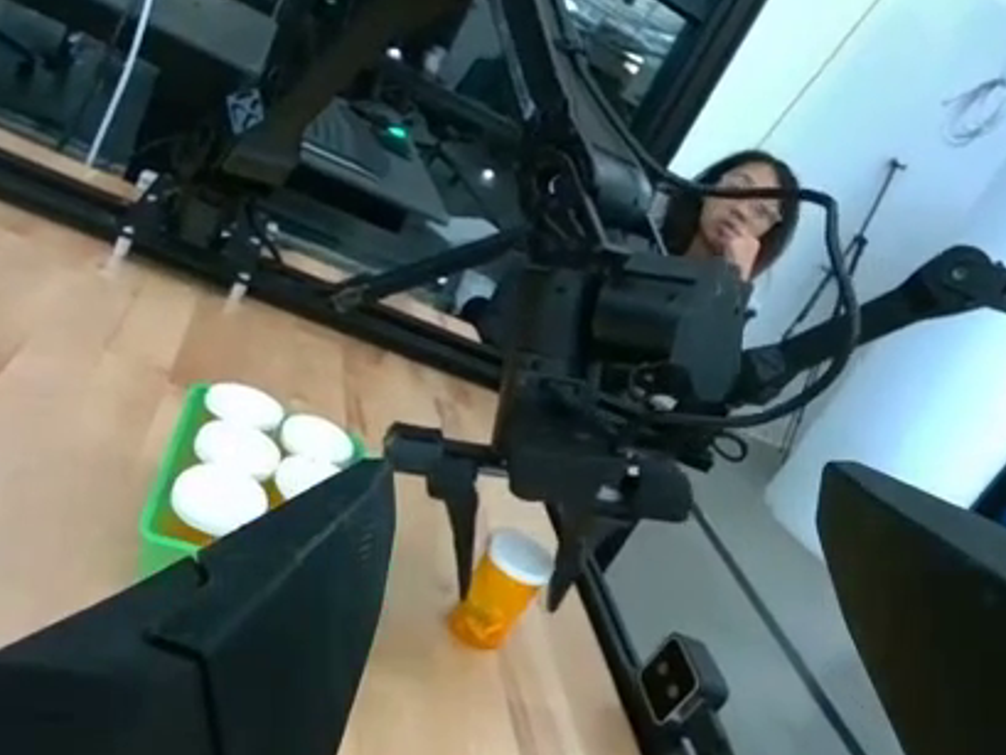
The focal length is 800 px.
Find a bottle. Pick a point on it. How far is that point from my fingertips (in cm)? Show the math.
Where the fingertips would meet: at (587, 491), depth ~ 11.0 cm
Bottle: at (507, 591), depth ~ 48.1 cm
Ahead = object depth - fingertip depth = 48.1 - 11.0 = 37.1 cm
Right of the fingertips ~ -1.4 cm
Down from the fingertips ~ 12.6 cm
Total distance = sqrt(ahead**2 + right**2 + down**2) = sqrt(37.1**2 + (-1.4)**2 + 12.6**2) = 39.2 cm
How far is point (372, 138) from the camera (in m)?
1.442
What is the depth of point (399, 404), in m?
0.741
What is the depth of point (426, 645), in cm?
47.5
